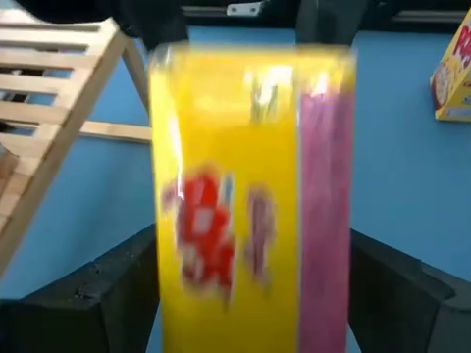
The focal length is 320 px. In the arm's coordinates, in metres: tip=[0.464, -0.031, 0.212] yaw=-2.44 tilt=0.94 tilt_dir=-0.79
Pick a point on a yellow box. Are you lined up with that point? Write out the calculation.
Yellow box: pixel (250, 196)
Spot straight below the gripper: (247, 234)
Offset right in the picture ≈ 0.001 m
Offset up in the picture ≈ -0.008 m (as if seen from straight overhead; perspective puts the point's pixel above the landing spot)
Picture right, in the arm's axes = (cos(yaw), sin(yaw)) = (cos(-2.44), sin(-2.44)) = (-0.764, -0.645)
Picture up, in the arm's axes = (-sin(yaw), cos(yaw)) = (0.645, -0.764)
Move = offset right × picture right + offset up × picture up = 0.001 × (-0.764, -0.645) + (-0.008) × (0.645, -0.764) = (-0.006, 0.005) m
Target = tip + move = (0.464, -0.031) + (-0.006, 0.005) = (0.458, -0.026) m
Length of the move = √((-0.006)² + 0.005²) = 0.008 m
Lined up (within 0.02 m)? 0.008 < 0.02, so yes
